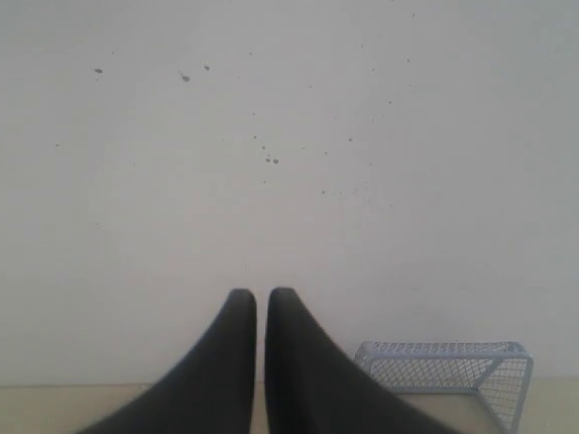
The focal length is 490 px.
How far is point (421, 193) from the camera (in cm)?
62.6
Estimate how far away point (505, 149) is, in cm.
61.4
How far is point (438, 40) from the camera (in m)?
0.566
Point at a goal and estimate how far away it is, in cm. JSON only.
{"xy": [447, 377], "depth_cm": 69.8}
